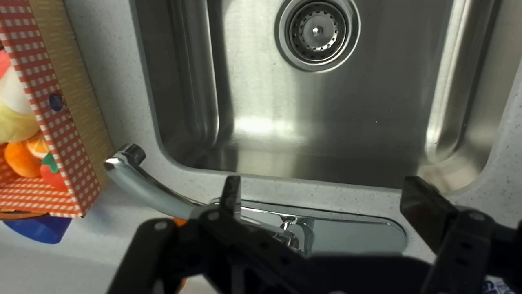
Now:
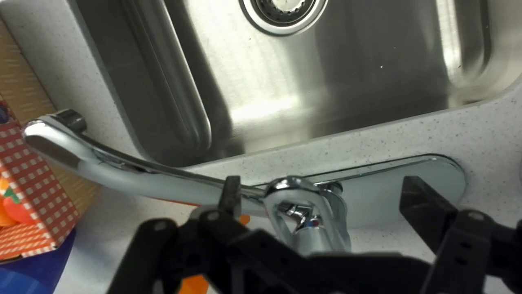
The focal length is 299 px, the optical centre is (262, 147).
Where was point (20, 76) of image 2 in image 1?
[72, 63]
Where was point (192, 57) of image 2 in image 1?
[219, 63]
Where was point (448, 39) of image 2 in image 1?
[435, 118]
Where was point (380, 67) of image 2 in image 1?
[374, 122]
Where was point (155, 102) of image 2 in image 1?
[178, 98]
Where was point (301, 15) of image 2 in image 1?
[325, 58]
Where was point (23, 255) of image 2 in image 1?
[51, 213]
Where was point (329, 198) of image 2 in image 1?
[304, 229]
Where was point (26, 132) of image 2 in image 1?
[104, 161]
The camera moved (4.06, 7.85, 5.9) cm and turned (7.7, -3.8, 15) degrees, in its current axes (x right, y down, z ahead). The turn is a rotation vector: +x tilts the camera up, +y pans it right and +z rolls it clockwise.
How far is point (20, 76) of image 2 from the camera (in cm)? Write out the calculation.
Same point in image 1: (72, 63)
Lens distortion: small
Without the rotation = (72, 63) rotated by (-7.7, 3.8, -15) degrees = (92, 153)
Parallax in y = 153 - 76 = 77 px
Pixels from centre = 153 - 147 = 6 px
Depth = (focal length · move down - pixels from centre · move ahead) / parallax = (299 · 7.85 - 6 · 5.9) / 77 = (2347.15 - 35.4) / 77 = 2311.75 / 77 = 30.0 cm
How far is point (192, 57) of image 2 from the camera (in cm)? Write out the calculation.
Same point in image 1: (219, 63)
Lens distortion: small
Without the rotation = (219, 63) rotated by (-7.7, 3.8, -15) degrees = (225, 116)
Parallax in y = 116 - 57 = 59 px
Pixels from centre = 116 - 147 = -31 px
Depth = (focal length · move down - pixels from centre · move ahead) / parallax = (299 · 7.85 - (-31) · 5.9) / 59 = (2347.15 - (-182.9)) / 59 = 2530.05 / 59 = 42.9 cm
